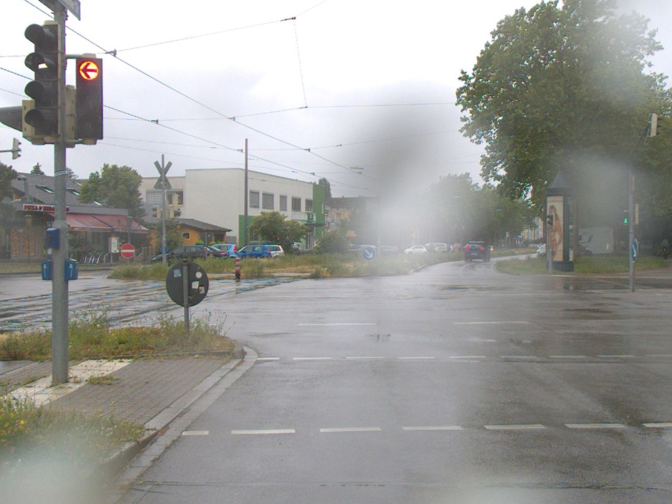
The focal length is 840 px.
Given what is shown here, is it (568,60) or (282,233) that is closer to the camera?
(568,60)

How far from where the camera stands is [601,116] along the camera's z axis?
49.0m

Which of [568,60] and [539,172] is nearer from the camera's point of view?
[568,60]

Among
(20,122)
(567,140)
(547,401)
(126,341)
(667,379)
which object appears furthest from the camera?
(567,140)

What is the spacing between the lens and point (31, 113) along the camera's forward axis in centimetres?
869

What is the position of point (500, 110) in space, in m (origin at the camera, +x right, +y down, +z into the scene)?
(10.02, -8.18, 50.69)

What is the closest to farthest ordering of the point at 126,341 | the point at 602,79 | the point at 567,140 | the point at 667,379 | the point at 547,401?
the point at 547,401, the point at 667,379, the point at 126,341, the point at 602,79, the point at 567,140

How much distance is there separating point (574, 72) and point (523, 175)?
859 cm

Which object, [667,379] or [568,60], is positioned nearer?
[667,379]

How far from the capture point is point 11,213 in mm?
52340

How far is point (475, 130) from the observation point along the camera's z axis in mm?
52997

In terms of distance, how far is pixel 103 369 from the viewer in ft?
32.2

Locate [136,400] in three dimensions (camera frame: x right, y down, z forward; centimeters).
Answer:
(-186, 132, 799)

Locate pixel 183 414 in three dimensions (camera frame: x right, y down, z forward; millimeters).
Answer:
(-1332, 1352, 7421)

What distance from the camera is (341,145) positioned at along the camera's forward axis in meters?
39.7

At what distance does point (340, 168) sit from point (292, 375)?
26718 millimetres

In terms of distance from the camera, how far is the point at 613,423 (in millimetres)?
7041

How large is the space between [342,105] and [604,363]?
2635 centimetres

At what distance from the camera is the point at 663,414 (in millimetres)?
7477

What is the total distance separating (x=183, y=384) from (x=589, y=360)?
212 inches

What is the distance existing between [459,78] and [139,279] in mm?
28886

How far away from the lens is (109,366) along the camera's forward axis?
33.2 feet

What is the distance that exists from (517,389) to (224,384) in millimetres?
3069
